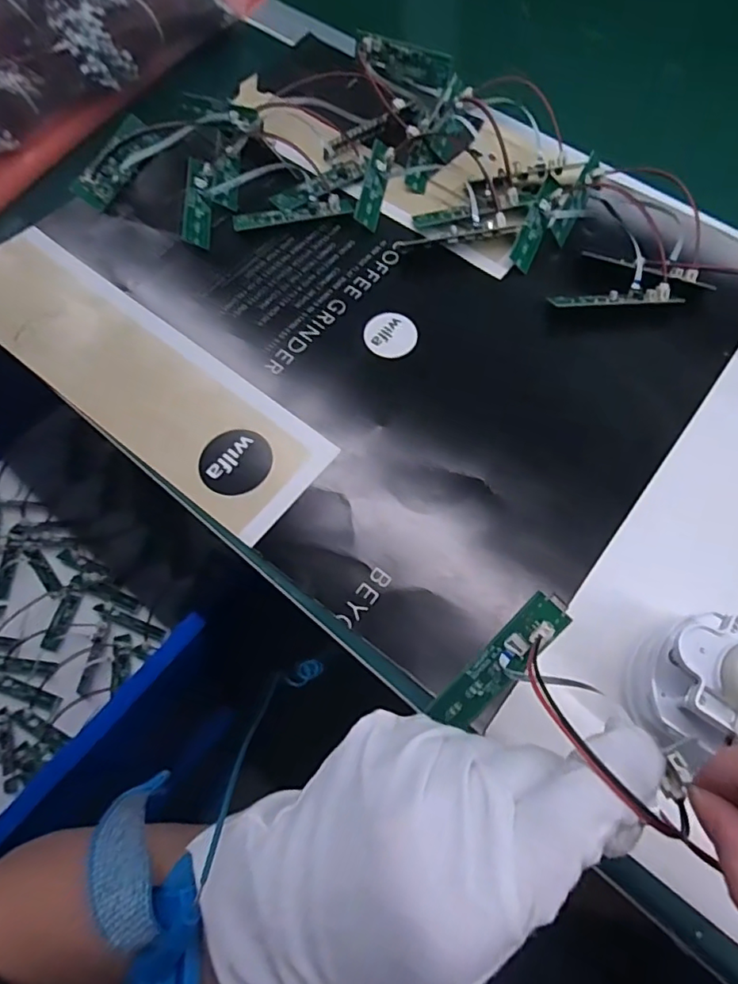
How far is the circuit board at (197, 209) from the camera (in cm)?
38.7
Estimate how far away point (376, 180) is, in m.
0.391
